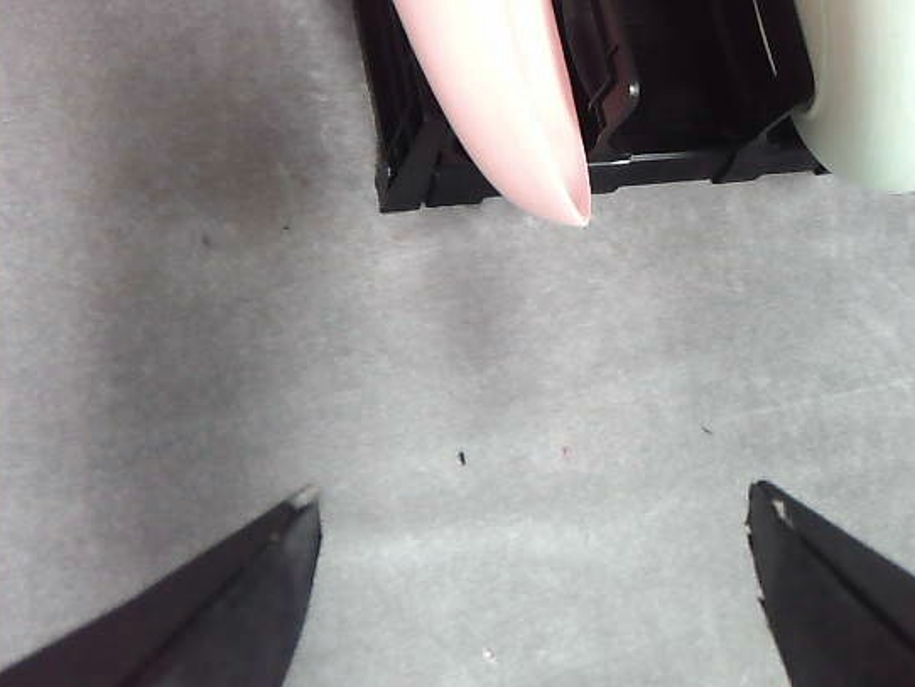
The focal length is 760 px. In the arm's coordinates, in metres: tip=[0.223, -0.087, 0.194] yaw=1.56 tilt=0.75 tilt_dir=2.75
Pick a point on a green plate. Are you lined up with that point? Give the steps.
Green plate: pixel (880, 37)
Going straight down, the gripper lands at: (385, 552)
Offset right in the image ≈ 0.119 m
Offset up in the image ≈ 0.143 m
Image right, in the arm's axes = (cos(yaw), sin(yaw)) = (cos(1.56), sin(1.56)) = (0.011, 1.000)
Image up, in the arm's axes = (-sin(yaw), cos(yaw)) = (-1.000, 0.011)
Move = offset right × image right + offset up × image up = 0.119 × (0.011, 1.000) + 0.143 × (-1.000, 0.011) = (-0.142, 0.121) m
New position = tip + move = (0.223, -0.087) + (-0.142, 0.121) = (0.081, 0.034) m
Length of the move = √((-0.142)² + 0.121²) = 0.187 m
Lined up (within 0.02 m)? 0.187 ≥ 0.02, so no
